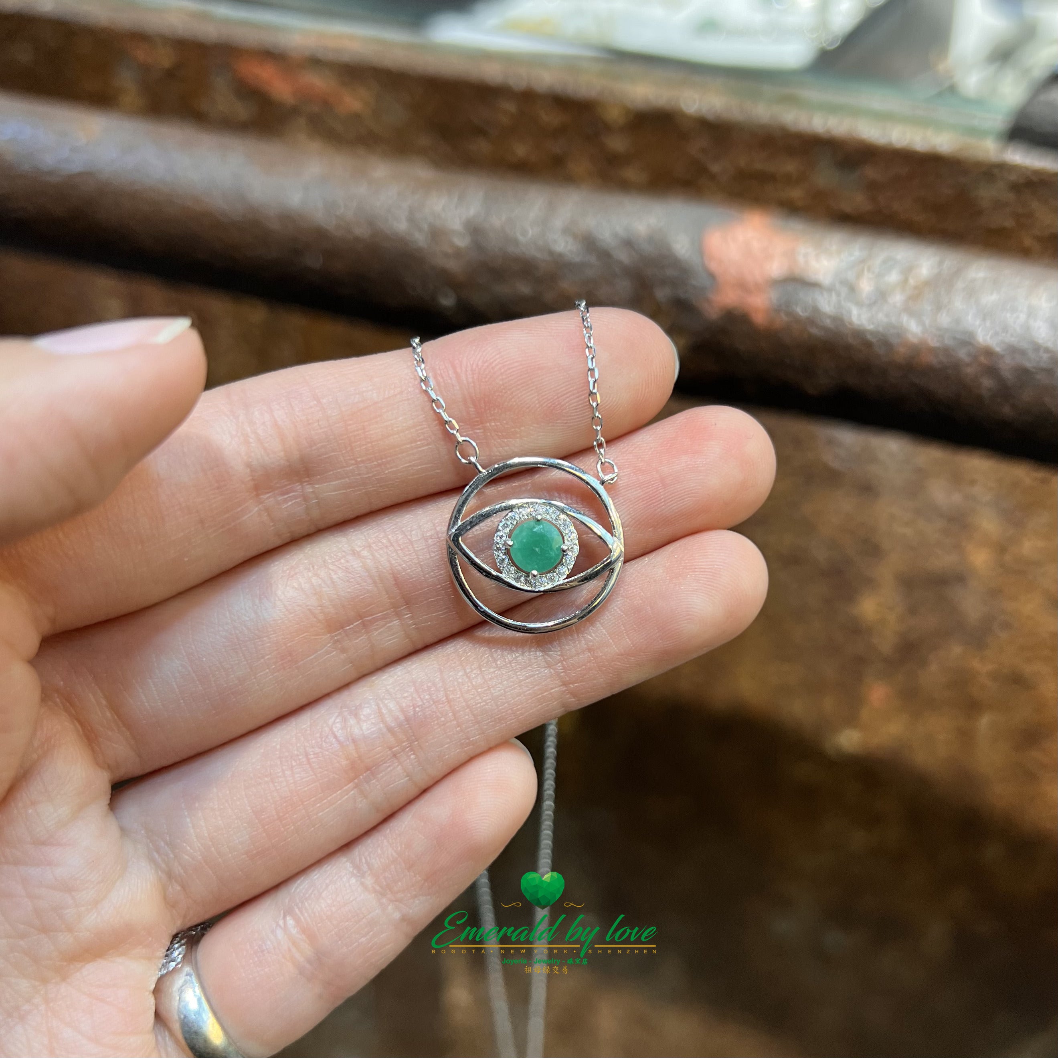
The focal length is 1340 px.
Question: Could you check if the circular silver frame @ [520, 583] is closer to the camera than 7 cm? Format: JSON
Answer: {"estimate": false}

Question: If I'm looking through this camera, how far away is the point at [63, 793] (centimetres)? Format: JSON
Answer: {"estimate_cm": 12.7}

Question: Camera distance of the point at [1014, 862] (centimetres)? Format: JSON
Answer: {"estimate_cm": 16.9}

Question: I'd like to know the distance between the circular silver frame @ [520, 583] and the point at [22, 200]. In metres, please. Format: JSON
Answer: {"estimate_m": 0.072}

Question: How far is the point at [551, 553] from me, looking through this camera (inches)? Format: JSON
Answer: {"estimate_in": 5.3}

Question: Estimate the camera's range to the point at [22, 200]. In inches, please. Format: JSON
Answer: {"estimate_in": 5.9}

